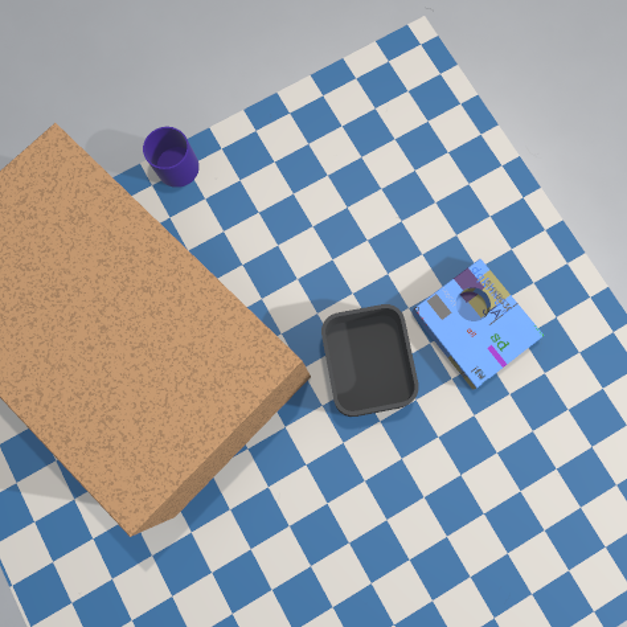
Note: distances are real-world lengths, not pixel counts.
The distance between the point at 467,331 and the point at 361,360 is 7.3cm.
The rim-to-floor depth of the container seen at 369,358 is 2.4cm.
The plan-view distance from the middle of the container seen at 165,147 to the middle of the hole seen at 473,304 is 23.1cm.
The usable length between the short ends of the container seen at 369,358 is 6.1cm.
